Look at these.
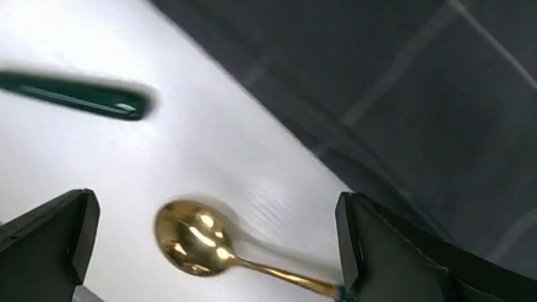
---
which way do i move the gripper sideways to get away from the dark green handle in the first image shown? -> Right
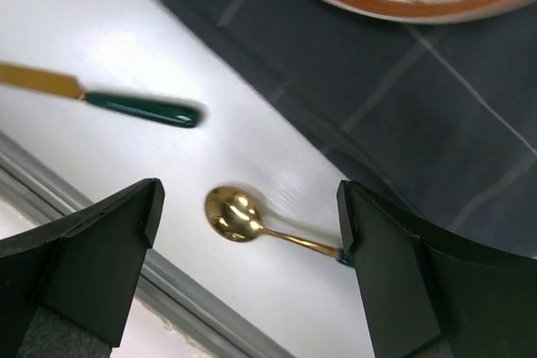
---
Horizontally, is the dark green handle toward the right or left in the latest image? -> Left
